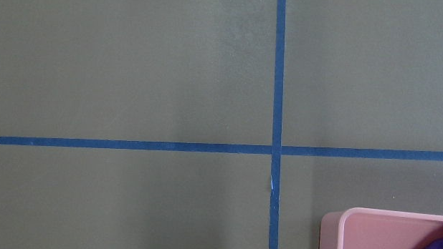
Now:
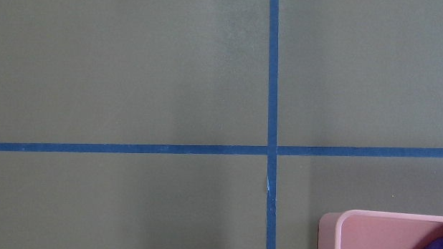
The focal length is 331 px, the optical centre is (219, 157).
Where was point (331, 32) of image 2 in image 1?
[336, 36]
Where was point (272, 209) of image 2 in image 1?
[275, 207]
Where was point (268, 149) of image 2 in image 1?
[272, 149]
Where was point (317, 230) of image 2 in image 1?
[319, 229]
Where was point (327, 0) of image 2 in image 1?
[333, 5]
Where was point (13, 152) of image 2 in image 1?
[21, 146]
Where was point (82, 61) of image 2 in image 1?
[91, 58]
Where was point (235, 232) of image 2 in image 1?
[238, 230]
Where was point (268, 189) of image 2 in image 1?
[272, 188]
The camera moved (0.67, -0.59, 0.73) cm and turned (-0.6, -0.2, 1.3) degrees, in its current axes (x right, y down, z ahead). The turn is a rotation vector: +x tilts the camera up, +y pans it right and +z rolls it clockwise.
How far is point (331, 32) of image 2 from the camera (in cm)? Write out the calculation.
Match in image 1: (336, 36)
Lens distortion: small
With the camera's turn undone = (336, 36) rotated by (0.6, 0.2, -1.3) degrees = (335, 29)
Shift in x = 335 - 331 = 4 px, too small to triangulate
Estimated depth ≈ 37.2 cm
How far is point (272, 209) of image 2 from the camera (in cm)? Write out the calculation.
Match in image 1: (275, 207)
Lens distortion: small
With the camera's turn undone = (275, 207) rotated by (0.6, 0.2, -1.3) degrees = (277, 202)
Shift in y = 202 - 209 = -7 px, too small to triangulate
Estimated depth ≈ 36.1 cm
